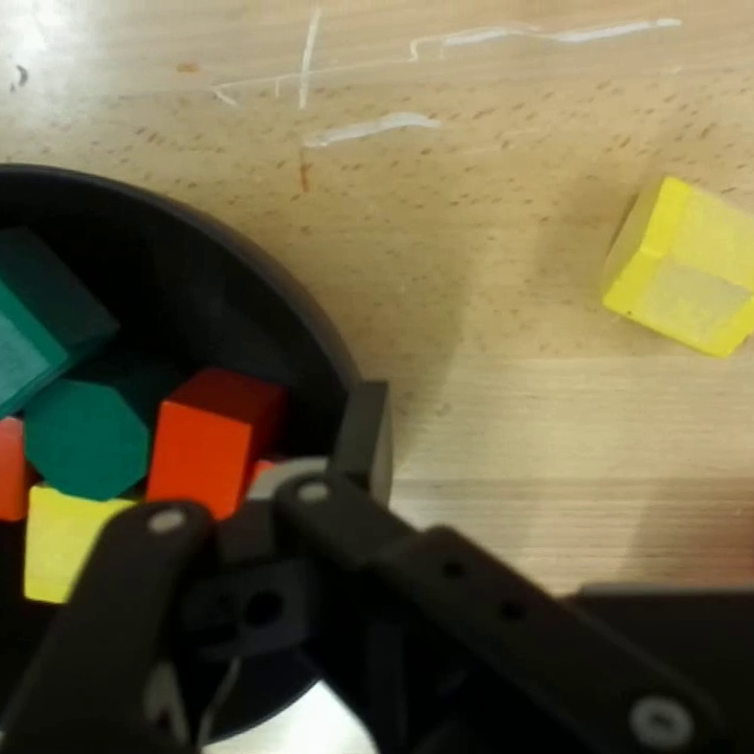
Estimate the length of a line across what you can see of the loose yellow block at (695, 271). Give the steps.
Physical size ≈ 3.9 cm
Endpoints: (663, 336), (729, 204)
Size in pixels = √((729 - 663)² + (336 - 204)²) = 148 px
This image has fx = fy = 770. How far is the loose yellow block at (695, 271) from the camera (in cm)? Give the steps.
Distance = focal length × physical size / size in pixels = 770 × 3.9 / 148 = 20.3 cm
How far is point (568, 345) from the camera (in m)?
0.252
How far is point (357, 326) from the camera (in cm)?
25.4
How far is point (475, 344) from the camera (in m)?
0.254
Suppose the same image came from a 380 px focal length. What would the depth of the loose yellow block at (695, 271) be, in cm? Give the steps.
Distance = focal length × physical size / size in pixels = 380 × 3.9 / 148 = 10.0 cm
